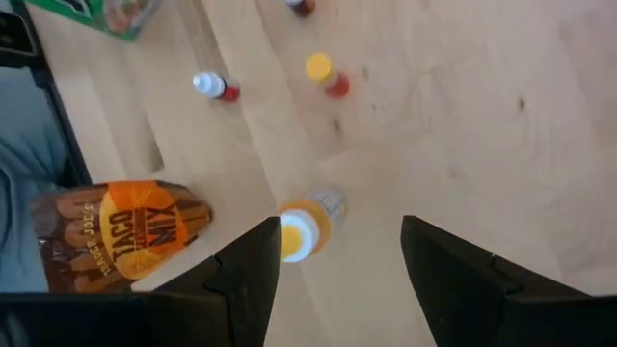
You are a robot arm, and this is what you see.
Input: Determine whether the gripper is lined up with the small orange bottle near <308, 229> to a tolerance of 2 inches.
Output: Yes
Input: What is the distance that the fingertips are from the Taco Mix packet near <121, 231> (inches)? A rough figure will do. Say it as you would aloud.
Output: Seven inches
